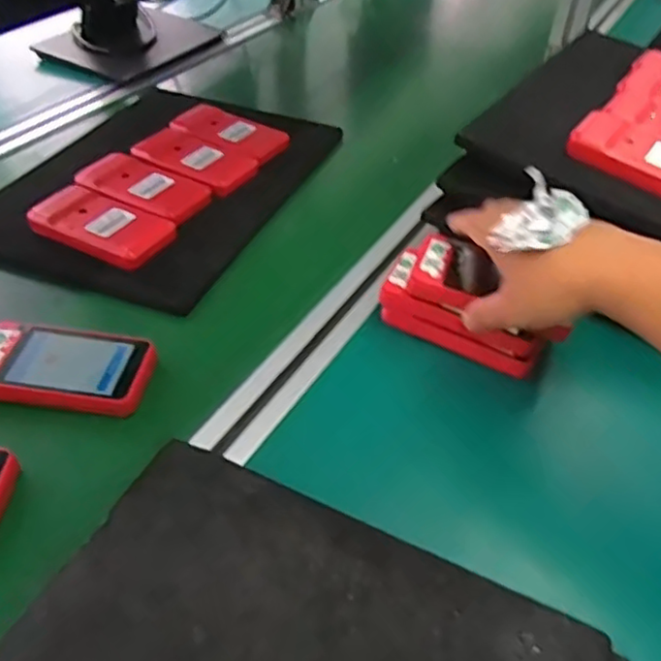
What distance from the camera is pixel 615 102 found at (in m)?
0.586

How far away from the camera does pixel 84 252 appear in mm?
563

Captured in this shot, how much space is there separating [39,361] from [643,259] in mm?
392

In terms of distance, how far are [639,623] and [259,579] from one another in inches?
8.98

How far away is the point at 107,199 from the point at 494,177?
34.4 cm

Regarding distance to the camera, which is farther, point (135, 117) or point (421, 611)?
point (135, 117)

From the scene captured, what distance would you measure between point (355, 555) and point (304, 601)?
0.035m

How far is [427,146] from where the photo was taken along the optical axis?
1621 millimetres

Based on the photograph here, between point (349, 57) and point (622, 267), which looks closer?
point (622, 267)

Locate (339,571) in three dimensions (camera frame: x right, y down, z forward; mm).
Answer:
(5, 121, 330)

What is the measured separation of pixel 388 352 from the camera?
1.557 feet

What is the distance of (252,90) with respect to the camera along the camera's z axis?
116.5 centimetres

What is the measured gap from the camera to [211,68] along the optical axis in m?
1.129

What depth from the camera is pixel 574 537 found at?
1.375ft

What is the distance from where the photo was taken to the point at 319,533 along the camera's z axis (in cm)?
34.4

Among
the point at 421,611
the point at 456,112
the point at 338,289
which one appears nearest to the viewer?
the point at 421,611

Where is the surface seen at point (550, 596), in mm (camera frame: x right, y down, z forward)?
(132, 159, 395)

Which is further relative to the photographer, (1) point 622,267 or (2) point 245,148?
(2) point 245,148

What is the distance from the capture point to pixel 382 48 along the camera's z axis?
1.509 meters

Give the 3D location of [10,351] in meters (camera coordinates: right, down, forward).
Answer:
(-0.227, 0.015, 0.466)

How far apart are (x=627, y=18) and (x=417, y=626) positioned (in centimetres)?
124.0

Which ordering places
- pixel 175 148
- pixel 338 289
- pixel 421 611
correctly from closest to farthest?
pixel 421 611 < pixel 338 289 < pixel 175 148

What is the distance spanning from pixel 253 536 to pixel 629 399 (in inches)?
10.86
